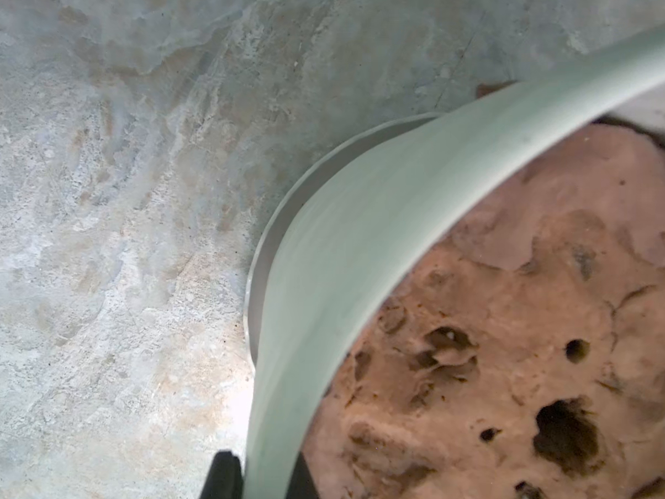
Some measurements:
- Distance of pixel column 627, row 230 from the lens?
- ~4.7 inches
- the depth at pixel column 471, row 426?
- ~4.9 inches
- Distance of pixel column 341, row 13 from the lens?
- ~8.6 inches
